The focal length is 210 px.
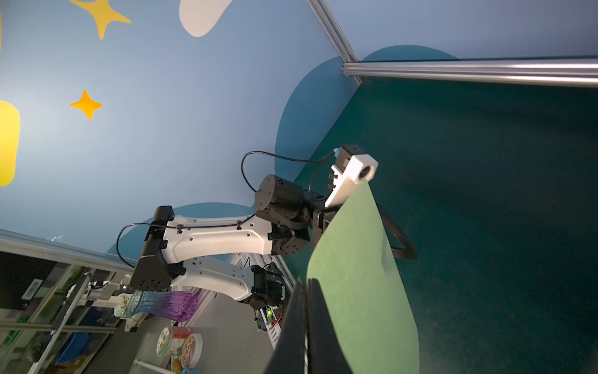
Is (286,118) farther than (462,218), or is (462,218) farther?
(286,118)

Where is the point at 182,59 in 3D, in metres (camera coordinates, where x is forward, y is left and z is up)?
(0.610, 0.346, 0.312)

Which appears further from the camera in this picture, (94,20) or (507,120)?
(94,20)

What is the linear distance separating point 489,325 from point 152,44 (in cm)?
94.3

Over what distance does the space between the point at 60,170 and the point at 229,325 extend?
661 millimetres

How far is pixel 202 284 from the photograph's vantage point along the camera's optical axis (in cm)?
43.9

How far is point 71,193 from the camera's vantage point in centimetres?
58.8

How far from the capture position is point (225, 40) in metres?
0.644

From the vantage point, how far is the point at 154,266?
1.111 feet

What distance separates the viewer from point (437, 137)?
21.81 inches

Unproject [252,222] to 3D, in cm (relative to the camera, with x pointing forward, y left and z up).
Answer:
(38.7, 9.1, -8.3)

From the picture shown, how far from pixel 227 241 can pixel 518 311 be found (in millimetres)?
489

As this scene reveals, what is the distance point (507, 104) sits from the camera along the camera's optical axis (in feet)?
1.575

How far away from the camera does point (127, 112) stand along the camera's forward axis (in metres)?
0.590

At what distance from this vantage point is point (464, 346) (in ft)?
1.165

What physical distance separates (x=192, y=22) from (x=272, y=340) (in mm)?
875

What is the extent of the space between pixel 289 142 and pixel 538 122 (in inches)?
26.74

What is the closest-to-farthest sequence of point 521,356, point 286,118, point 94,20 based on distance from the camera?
point 521,356, point 94,20, point 286,118

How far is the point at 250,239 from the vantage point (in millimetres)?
375

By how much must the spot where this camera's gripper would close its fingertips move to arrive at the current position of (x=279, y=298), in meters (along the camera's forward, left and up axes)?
(0.517, 0.063, -0.290)

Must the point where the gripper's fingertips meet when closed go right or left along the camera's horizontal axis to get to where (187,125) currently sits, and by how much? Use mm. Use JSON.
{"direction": "left", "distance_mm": 361}

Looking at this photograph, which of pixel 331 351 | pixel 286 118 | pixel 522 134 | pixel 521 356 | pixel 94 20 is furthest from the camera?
pixel 286 118

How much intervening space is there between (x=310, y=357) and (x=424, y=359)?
0.466 meters

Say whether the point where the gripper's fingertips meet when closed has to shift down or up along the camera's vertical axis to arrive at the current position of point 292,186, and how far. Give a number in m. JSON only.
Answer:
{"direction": "up", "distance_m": 0.031}

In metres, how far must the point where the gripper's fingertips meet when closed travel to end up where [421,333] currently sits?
0.446

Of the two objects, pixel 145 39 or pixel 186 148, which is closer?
pixel 145 39

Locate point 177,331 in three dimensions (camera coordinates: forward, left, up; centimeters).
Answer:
(80.6, 47.6, -57.0)
